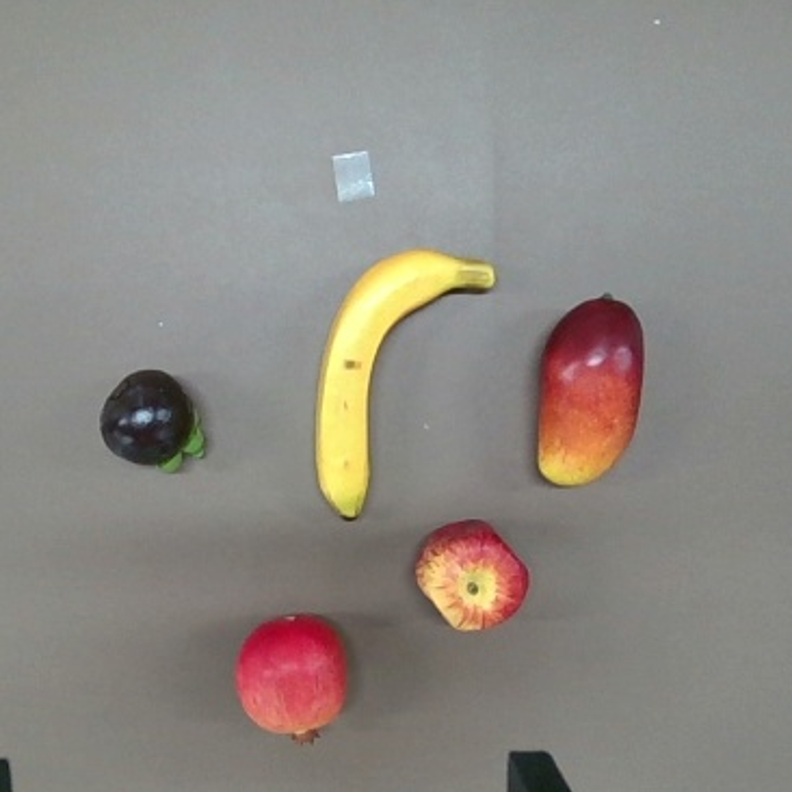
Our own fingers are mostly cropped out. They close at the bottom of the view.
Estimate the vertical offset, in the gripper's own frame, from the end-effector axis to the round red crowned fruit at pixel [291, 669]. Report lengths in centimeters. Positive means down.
10.8

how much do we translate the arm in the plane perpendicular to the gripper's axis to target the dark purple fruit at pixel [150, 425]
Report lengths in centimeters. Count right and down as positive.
(-9.7, -5.0)

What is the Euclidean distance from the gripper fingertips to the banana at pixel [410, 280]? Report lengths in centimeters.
40.9

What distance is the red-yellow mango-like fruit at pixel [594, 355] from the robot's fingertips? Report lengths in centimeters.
40.9

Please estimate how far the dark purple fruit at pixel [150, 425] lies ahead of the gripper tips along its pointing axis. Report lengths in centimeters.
37.4

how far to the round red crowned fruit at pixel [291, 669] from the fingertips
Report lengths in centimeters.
38.7

